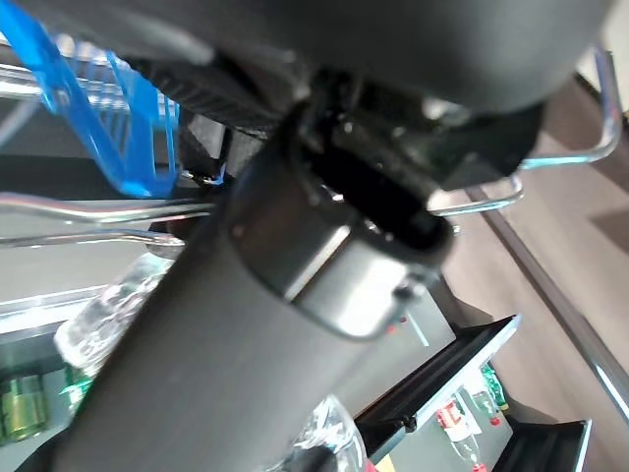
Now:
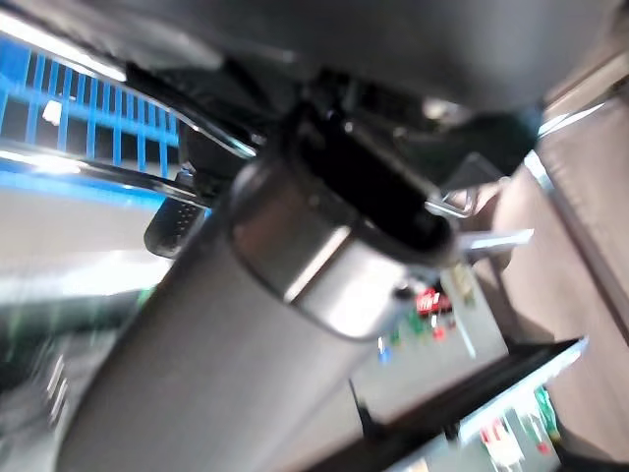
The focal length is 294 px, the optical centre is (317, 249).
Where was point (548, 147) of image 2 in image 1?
hidden
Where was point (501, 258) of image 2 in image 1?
hidden
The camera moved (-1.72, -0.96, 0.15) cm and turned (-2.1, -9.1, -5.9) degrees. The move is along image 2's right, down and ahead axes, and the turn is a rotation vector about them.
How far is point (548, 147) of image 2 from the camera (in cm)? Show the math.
Match in image 1: hidden, so can't triangulate
Depth by eye ≈ 125.0 cm
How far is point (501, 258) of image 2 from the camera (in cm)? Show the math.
Match in image 1: hidden, so can't triangulate
Depth by eye ≈ 144.5 cm
